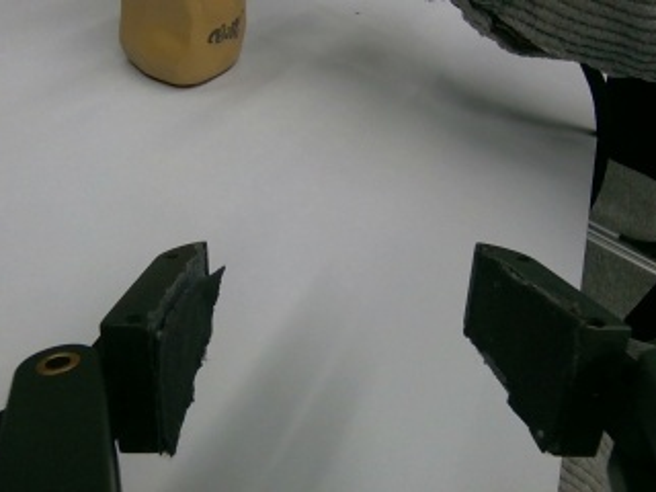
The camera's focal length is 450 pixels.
Query: distance from camera to the spot at (134,296)? (in cm)
Result: I'd say 7.6 cm.
Query: distance from camera to the spot at (495,87)? (in cm)
Result: I'd say 39.3 cm.
Query: distance from camera to the spot at (472,415)? (in cm)
Result: I'd say 19.9 cm.
